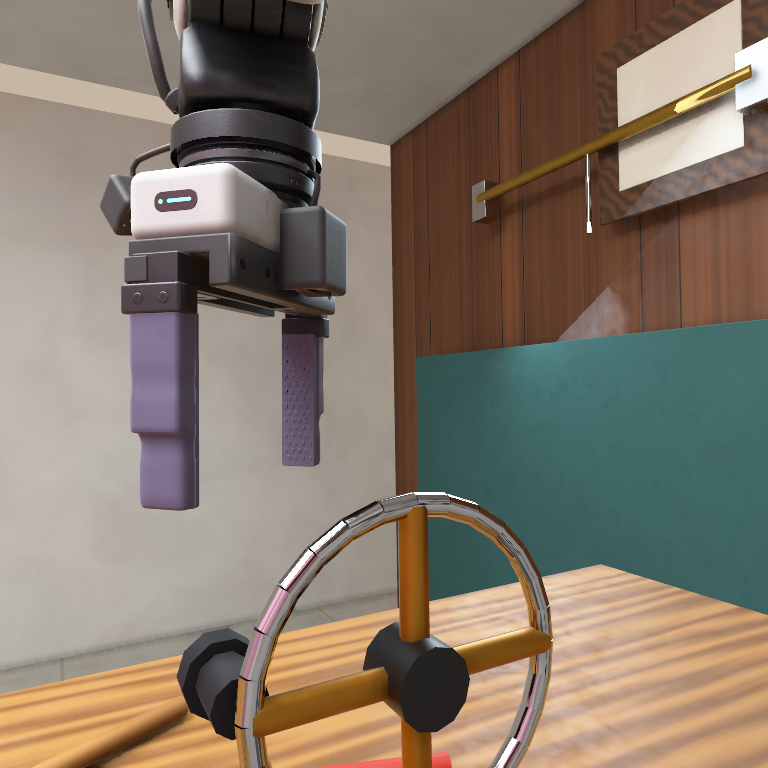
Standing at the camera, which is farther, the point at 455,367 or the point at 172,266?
the point at 455,367

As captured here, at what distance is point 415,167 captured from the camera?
2962mm

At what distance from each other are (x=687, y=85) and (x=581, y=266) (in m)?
0.608

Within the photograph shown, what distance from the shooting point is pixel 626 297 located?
6.158 feet

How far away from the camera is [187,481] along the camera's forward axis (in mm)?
222

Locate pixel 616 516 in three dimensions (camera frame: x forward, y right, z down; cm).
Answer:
(178.2, 69.1, 39.4)

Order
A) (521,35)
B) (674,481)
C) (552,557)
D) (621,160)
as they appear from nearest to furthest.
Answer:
(674,481) → (621,160) → (552,557) → (521,35)

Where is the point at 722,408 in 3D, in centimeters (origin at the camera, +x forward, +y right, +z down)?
(149.7, 84.6, 6.1)

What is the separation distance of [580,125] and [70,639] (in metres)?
2.926

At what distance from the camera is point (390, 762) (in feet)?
1.453

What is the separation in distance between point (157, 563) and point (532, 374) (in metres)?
1.950

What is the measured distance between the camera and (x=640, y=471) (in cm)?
170.8

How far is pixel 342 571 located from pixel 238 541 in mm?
617

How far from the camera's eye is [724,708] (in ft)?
1.785

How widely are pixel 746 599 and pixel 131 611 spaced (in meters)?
2.480

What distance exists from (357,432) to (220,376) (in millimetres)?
815

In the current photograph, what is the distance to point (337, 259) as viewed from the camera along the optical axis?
274 millimetres

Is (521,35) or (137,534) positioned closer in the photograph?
(521,35)

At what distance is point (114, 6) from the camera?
2.010 meters

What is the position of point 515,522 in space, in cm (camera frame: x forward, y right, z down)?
(217.3, 47.7, 50.2)

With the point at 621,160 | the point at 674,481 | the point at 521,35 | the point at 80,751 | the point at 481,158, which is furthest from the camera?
the point at 481,158

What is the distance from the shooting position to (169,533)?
284.6 centimetres

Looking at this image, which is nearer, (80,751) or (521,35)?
(80,751)
